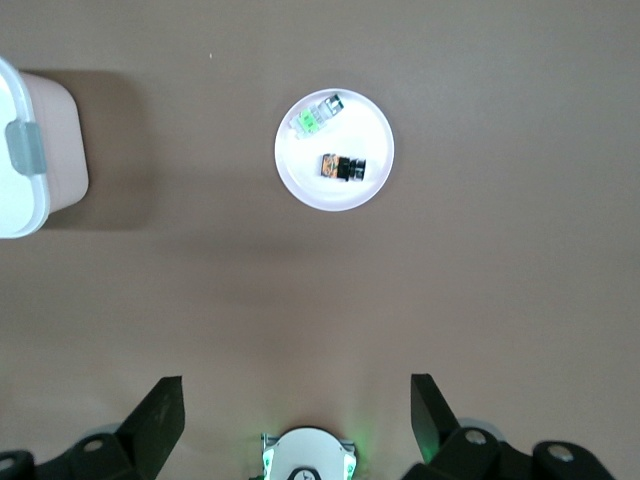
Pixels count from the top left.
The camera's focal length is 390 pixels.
**Question:** Keeping the white lidded box at pixel (30, 150) where it is, which way must the orange switch at pixel (340, 166) be moved to reach it, right or left?
**Answer:** left

**Question:** Horizontally in the photo, is the path from the white lidded box at pixel (30, 150) to the small pink plate at pixel (301, 185) to the right or to the left?
**Answer:** right

**Question:** From this view, does the small pink plate at pixel (301, 185) appear wider than 97 mm?
**Answer:** yes

